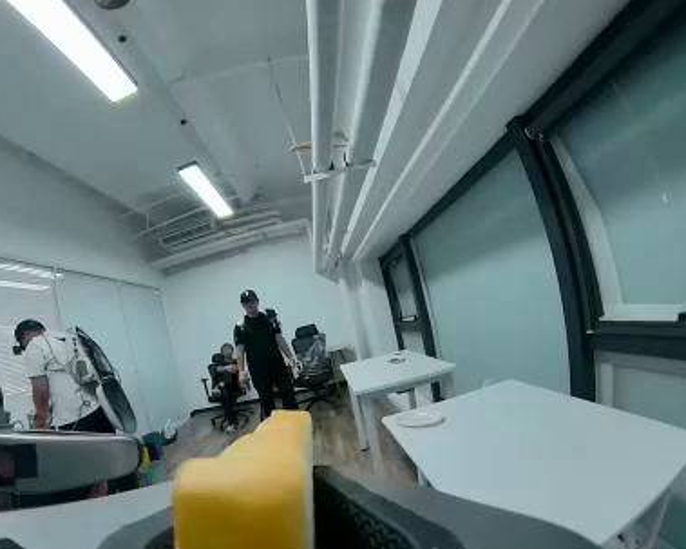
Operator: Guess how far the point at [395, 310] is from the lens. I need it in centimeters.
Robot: 344.5 cm
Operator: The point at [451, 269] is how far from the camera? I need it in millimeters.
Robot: 2055 mm
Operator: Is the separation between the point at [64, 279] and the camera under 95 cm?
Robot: no
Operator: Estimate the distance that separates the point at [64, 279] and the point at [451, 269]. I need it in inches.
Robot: 147.4 in
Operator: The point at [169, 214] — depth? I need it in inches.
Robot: 151.1 in
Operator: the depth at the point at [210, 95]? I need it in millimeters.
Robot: 2151 mm
